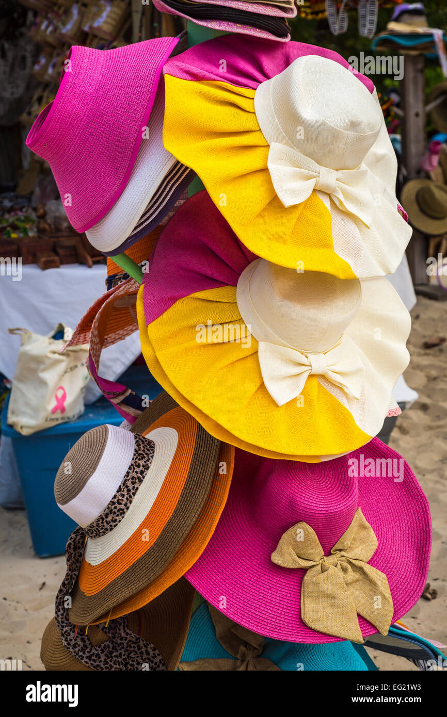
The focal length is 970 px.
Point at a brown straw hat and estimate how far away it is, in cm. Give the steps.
Pixel: (134, 504)
Endpoints: (78, 624), (177, 405)
Size in the image = sqrt((177 - 78)^2 + (624 - 405)^2) = 240 px
Actual size ≈ 40.0 cm
Distance = focal length * actual size / size in the image = 970 * 40.0 / 240 = 161.7 cm
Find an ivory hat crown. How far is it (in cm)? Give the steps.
Pixel: (319, 112)
Endpoints: (260, 84), (375, 140)
Size in the image = sqrt((375 - 260)^2 + (140 - 84)^2) = 128 px
Actual size ≈ 19.2 cm
Distance = focal length * actual size / size in the image = 970 * 19.2 / 128 = 145.5 cm
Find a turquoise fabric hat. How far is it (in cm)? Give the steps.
Pixel: (263, 650)
Endpoints: (187, 639), (373, 664)
Size in the image = sqrt((373 - 187)^2 + (664 - 639)^2) = 188 px
Actual size ≈ 35.0 cm
Distance = focal length * actual size / size in the image = 970 * 35.0 / 188 = 180.6 cm
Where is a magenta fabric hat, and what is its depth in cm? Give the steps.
Pixel: (343, 535)
Endpoints: (188, 578), (429, 516)
Size in the image = sqrt((429 - 188)^2 + (578 - 516)^2) = 249 px
Actual size ≈ 41.8 cm
Distance = focal length * actual size / size in the image = 970 * 41.8 / 249 = 162.8 cm
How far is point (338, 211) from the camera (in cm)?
151.0
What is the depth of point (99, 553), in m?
1.64
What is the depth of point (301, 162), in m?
1.46
